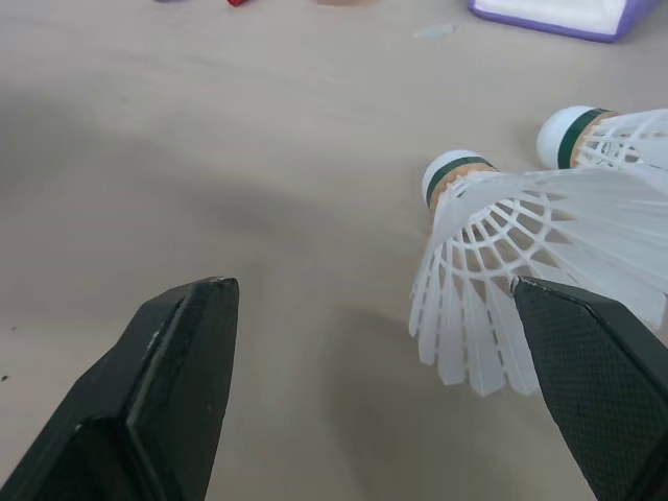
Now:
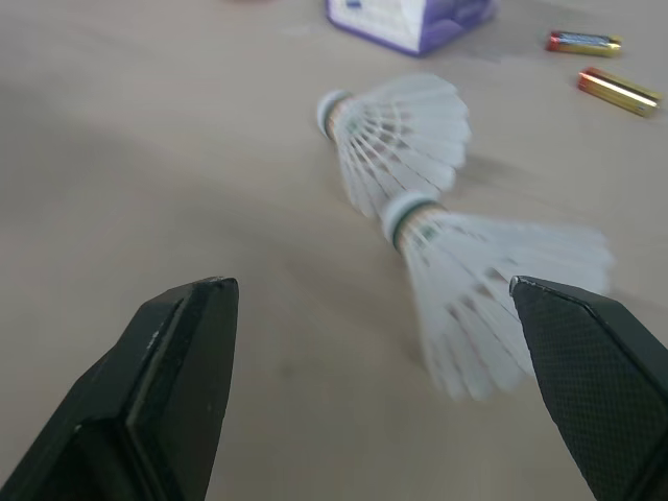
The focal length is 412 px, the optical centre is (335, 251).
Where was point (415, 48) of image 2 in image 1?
[611, 30]
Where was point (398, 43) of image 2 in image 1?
[581, 28]
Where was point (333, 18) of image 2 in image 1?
[478, 8]
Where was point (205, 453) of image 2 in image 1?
on the gripper
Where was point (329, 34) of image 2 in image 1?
[473, 29]
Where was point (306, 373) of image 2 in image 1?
out of view
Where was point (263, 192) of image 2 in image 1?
[498, 263]
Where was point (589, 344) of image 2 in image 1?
on the gripper
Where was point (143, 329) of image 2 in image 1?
on the gripper
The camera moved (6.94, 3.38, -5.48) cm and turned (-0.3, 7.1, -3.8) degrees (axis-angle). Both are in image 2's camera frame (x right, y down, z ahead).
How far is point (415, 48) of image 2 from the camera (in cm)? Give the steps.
Match in image 1: (611, 30)
Lens distortion: small
Without the rotation = (611, 30) rotated by (0.3, -7.1, 3.8) degrees = (556, 59)
Disparity in x = 556 - 415 = 141 px
Pixels from centre = 556 - 335 = 221 px
Depth = (focal length · move right - pixels from centre · move ahead) / disparity = (412 · 6.94 - 221 · (-5.48)) / 141 = (2859.28 - (-1211.08)) / 141 = 4070.36 / 141 = 28.9 cm
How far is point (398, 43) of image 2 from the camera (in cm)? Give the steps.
Match in image 1: (581, 28)
Lens distortion: small
Without the rotation = (581, 28) rotated by (0.3, -7.1, 3.8) degrees = (530, 54)
Disparity in x = 530 - 398 = 132 px
Pixels from centre = 530 - 335 = 195 px
Depth = (focal length · move right - pixels from centre · move ahead) / disparity = (412 · 6.94 - 195 · (-5.48)) / 132 = (2859.28 - (-1068.6)) / 132 = 3927.88 / 132 = 29.8 cm
